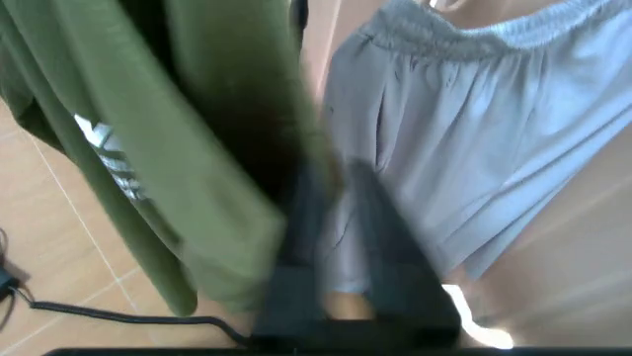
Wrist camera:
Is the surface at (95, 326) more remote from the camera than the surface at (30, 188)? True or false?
false
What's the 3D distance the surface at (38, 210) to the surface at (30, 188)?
11cm
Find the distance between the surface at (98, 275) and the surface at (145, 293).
18cm
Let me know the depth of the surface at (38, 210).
120cm
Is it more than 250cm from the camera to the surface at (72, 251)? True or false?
false
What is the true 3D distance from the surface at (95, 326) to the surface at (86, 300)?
10cm
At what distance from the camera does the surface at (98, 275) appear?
109cm
